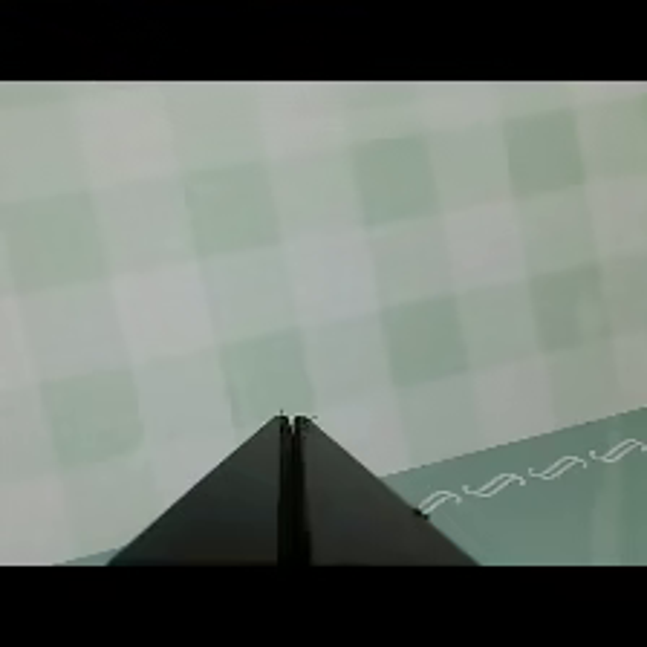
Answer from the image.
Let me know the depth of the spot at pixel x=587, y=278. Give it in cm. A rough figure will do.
35 centimeters

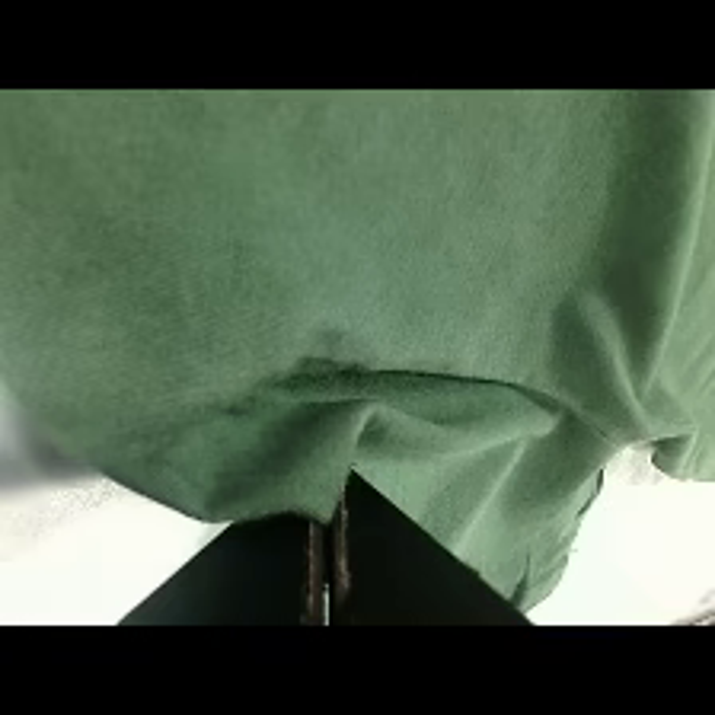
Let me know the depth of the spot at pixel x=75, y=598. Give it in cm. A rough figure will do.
15 centimeters

